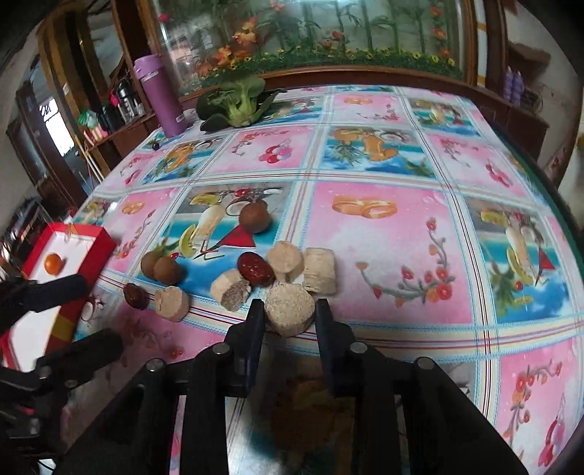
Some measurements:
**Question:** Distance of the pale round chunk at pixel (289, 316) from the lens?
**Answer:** 0.112 m or so.

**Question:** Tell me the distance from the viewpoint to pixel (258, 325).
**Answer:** Its depth is about 0.097 m.

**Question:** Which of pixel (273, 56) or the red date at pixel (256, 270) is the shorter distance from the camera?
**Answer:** That's the red date at pixel (256, 270).

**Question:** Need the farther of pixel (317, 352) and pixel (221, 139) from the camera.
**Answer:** Pixel (221, 139) is further away.

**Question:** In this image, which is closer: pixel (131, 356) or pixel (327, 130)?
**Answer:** Pixel (131, 356) is nearer.

